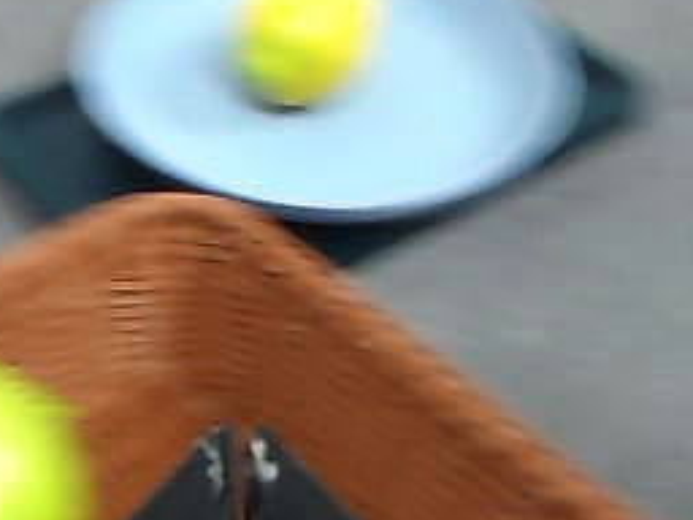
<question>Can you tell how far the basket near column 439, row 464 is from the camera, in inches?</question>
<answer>Around 13.8 inches.</answer>
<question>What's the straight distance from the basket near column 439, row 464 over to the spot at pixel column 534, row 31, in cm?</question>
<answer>Roughly 26.3 centimeters in a straight line.</answer>
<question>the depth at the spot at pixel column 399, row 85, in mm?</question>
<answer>557 millimeters, roughly.</answer>
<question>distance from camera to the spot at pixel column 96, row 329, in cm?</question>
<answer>Its depth is about 39.6 centimeters.</answer>
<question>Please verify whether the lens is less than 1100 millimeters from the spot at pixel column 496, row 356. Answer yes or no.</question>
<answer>yes</answer>
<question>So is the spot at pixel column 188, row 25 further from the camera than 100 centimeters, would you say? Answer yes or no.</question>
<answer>no</answer>
